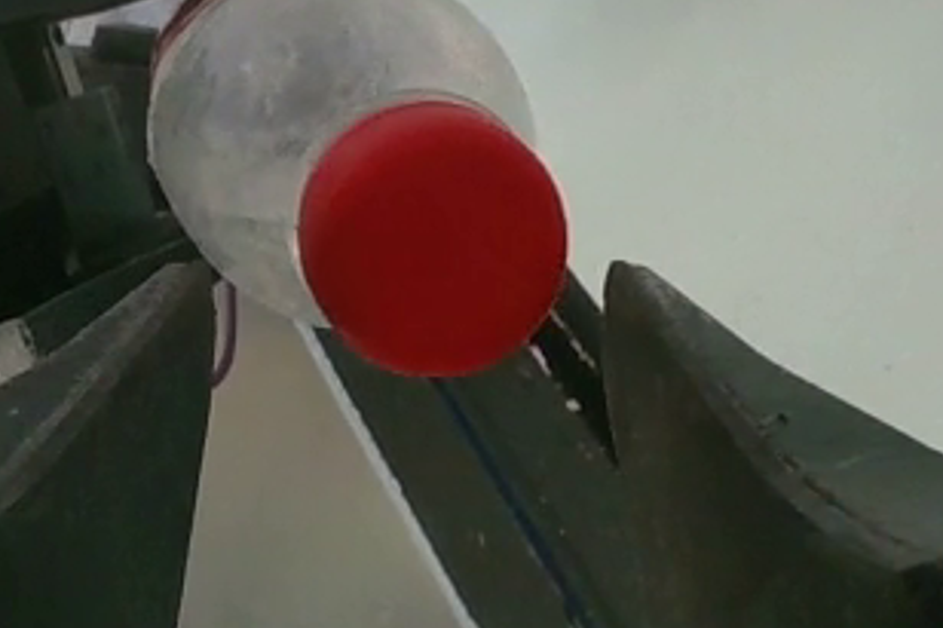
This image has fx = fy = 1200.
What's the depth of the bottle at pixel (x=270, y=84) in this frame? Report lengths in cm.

20.4 centimeters

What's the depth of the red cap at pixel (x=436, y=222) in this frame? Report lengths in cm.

13.9 centimeters

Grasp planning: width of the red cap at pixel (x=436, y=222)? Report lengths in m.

0.032 meters

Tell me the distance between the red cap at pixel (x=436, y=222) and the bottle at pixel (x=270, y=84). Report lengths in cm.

7.3 centimeters

